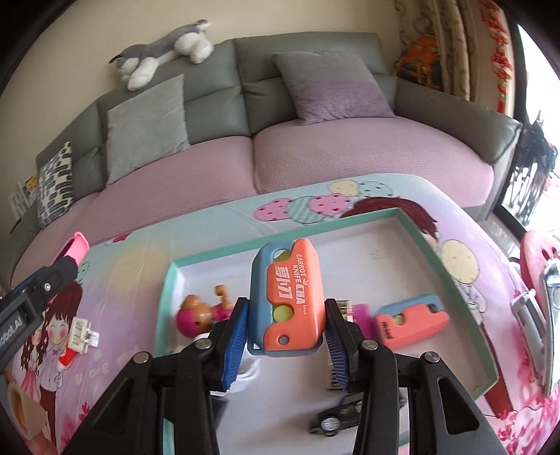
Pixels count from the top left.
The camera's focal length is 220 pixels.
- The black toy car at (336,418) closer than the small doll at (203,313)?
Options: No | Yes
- Yes
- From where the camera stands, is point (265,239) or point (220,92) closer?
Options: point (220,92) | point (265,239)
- point (265,239)
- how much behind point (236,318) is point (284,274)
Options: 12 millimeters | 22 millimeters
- 22 millimeters
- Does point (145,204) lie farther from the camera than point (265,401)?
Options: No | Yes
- Yes
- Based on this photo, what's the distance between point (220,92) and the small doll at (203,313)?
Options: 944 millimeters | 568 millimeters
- 944 millimeters
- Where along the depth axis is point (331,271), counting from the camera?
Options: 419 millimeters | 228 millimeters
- 228 millimeters
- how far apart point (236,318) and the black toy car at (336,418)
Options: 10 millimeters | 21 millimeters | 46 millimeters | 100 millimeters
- 100 millimeters
